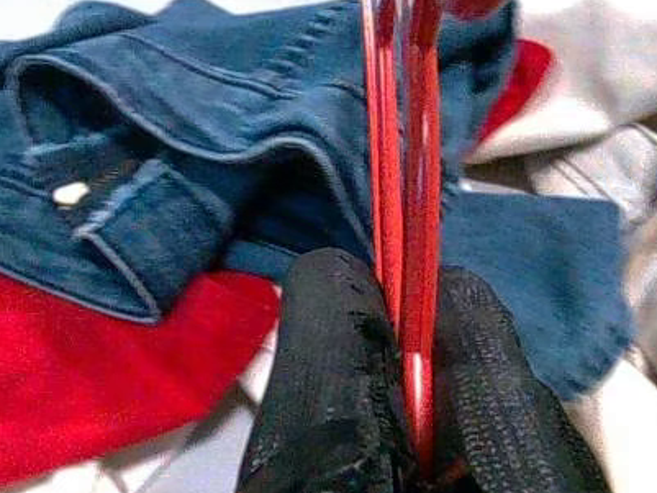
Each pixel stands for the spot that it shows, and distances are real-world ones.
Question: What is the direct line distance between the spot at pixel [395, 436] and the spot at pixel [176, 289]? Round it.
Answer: 17 centimeters

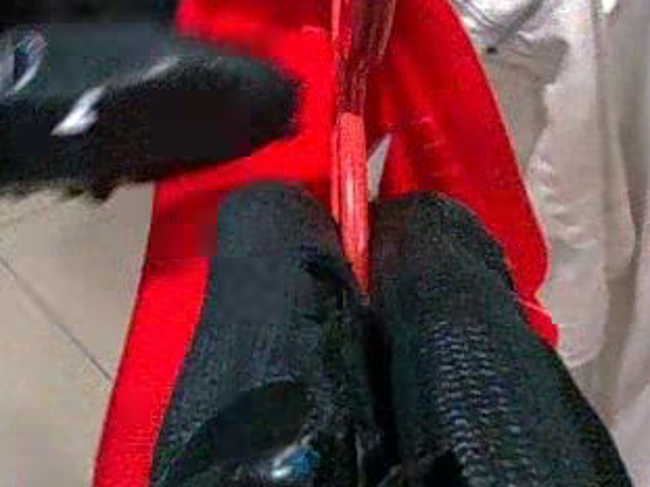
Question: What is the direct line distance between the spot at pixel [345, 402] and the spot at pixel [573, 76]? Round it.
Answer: 59 centimeters

